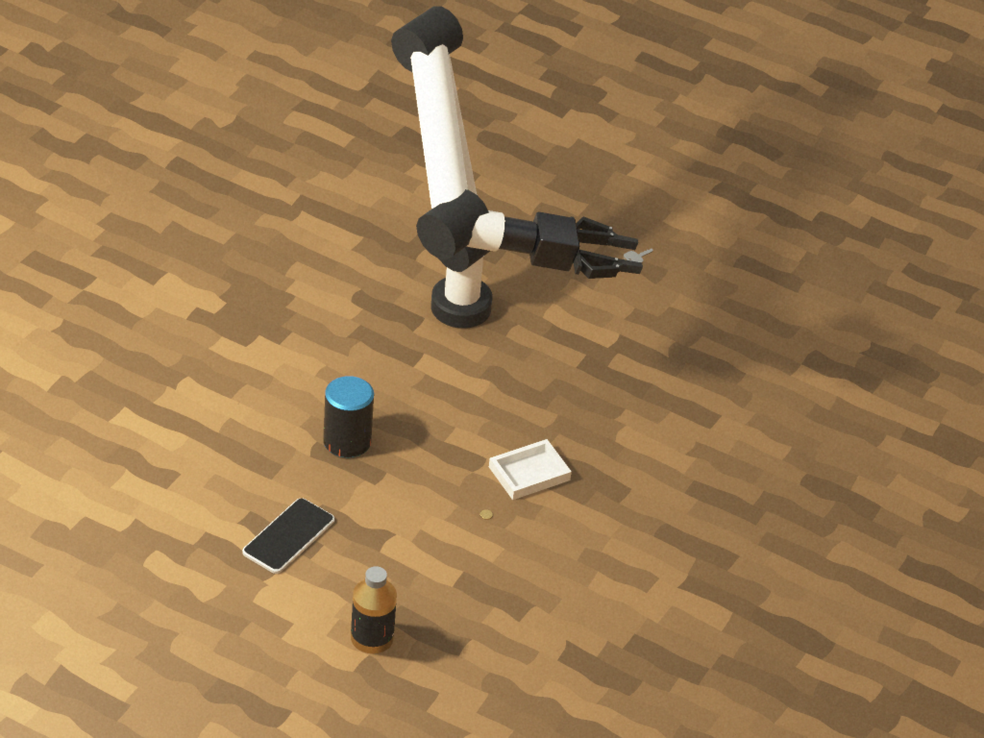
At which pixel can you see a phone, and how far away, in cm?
[288, 535], 410.7 cm

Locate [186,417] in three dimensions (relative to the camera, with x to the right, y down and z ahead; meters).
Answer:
(-0.471, 0.075, 4.282)

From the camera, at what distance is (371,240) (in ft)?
15.14

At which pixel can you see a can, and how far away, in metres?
(348,416), 4.178 metres

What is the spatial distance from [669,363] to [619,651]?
0.62 m

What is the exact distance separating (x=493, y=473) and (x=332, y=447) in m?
0.25

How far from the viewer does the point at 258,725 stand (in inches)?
151.81

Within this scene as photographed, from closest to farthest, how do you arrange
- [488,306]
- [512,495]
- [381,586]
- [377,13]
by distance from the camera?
[381,586] < [512,495] < [488,306] < [377,13]

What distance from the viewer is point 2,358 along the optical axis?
434.7 centimetres

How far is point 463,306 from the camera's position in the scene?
14.639 feet

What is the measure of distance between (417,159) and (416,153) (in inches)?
0.62

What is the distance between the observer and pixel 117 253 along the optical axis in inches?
178.98

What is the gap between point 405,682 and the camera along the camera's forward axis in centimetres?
393.0

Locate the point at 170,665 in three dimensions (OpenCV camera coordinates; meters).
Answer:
(-0.455, 0.419, 3.922)

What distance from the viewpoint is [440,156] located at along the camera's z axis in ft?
13.46

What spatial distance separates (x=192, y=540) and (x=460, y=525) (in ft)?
1.31

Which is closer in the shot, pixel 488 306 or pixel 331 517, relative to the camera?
pixel 331 517

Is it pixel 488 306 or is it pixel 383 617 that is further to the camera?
pixel 488 306

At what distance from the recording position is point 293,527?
13.520 feet
